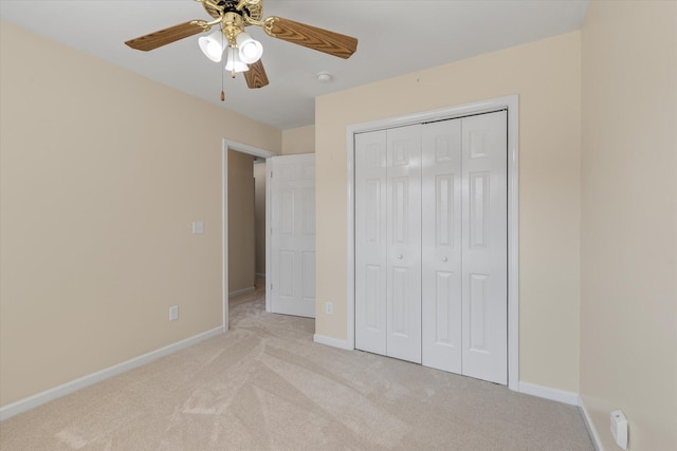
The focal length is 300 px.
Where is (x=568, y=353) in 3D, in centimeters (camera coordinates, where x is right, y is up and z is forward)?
(153, -85, 202)

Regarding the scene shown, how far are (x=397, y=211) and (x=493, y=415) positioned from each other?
1.60 m

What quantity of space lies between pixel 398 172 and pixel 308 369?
1.84 m

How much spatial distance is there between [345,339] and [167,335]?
65.7 inches

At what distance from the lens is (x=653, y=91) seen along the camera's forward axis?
1.03 meters

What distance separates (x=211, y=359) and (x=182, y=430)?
37.3 inches

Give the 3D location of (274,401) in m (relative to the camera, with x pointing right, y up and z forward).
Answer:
(-0.43, -1.19, 2.05)

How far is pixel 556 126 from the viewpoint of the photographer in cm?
205

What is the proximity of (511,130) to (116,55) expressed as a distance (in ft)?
9.77

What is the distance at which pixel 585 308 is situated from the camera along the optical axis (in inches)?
73.0

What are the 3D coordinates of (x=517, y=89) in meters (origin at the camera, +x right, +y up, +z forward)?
(1.28, 0.98, 2.18)

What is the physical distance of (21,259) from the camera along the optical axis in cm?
196

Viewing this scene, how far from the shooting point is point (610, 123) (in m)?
1.43

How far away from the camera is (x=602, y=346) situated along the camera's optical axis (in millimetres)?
1538

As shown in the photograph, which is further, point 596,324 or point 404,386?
point 404,386

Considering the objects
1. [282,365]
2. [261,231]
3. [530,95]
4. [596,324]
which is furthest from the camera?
[261,231]

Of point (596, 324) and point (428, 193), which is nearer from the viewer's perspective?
point (596, 324)

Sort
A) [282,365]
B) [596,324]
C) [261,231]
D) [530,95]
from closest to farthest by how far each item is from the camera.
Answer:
[596,324] < [530,95] < [282,365] < [261,231]

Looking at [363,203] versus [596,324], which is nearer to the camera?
[596,324]

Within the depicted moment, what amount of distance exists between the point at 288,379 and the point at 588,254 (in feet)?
7.18

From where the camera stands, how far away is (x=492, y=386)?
2.24m

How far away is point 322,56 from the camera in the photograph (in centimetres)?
230

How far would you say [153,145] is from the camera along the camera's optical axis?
2.73m
